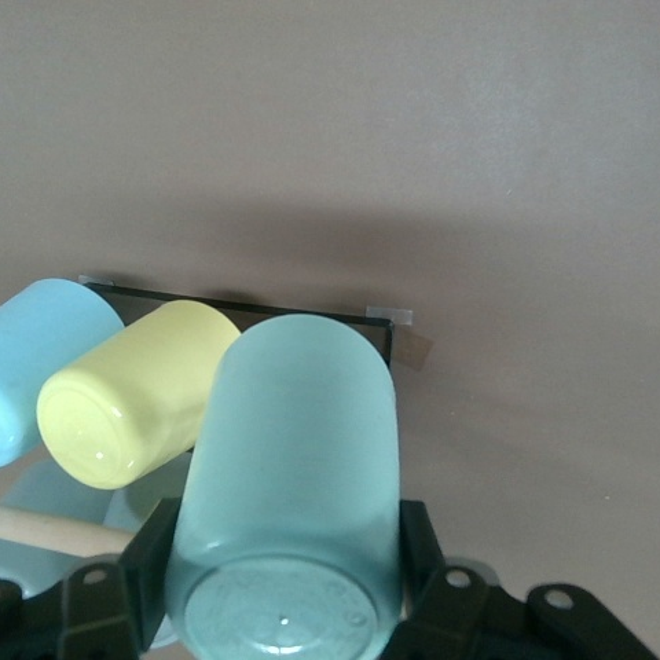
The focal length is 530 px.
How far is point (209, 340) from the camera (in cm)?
25.8
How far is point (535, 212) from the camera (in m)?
0.315
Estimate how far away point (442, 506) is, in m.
0.386
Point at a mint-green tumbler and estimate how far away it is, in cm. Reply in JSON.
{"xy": [286, 563], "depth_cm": 11.1}
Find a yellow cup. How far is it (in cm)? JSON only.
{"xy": [121, 411], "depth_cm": 21.1}
